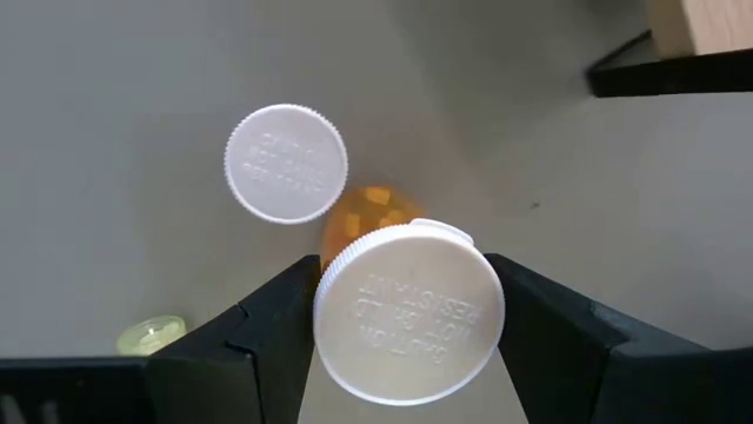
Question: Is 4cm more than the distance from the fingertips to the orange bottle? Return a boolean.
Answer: true

